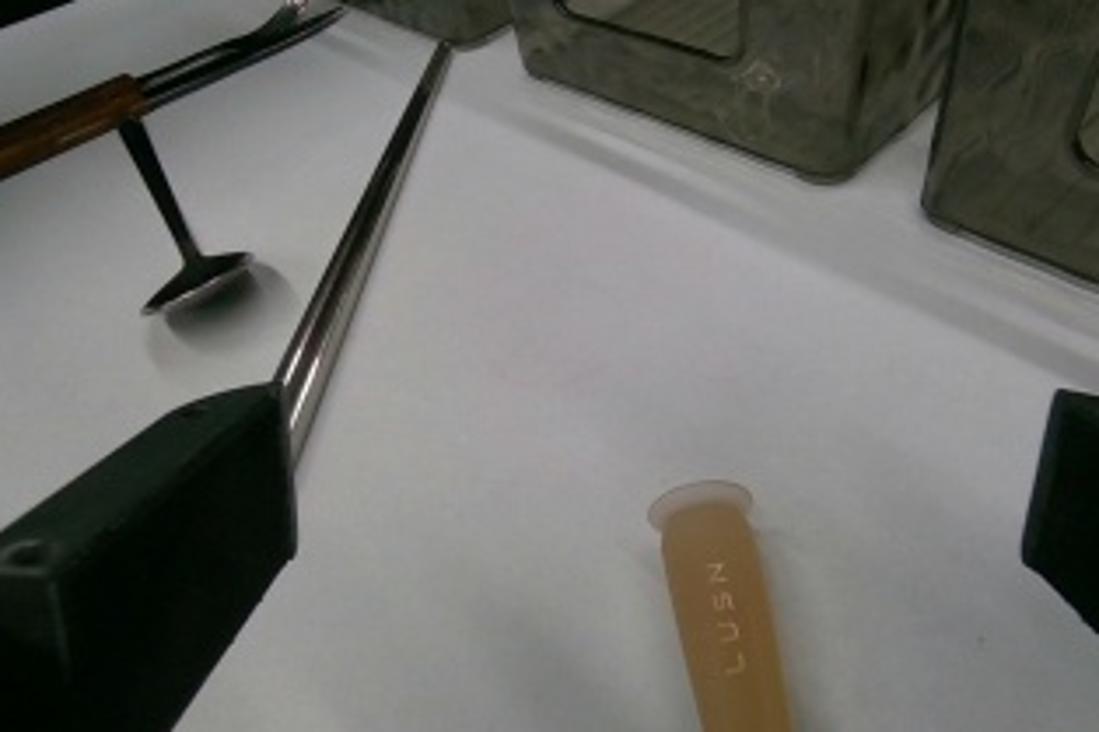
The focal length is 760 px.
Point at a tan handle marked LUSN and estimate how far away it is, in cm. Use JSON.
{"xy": [733, 632], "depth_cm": 13.0}
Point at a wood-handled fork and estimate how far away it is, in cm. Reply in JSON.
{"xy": [29, 138], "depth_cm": 32.2}
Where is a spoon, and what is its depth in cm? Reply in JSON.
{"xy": [194, 281], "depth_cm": 23.5}
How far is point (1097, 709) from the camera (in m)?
0.125
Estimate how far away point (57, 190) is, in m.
0.309
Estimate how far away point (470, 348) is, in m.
0.208
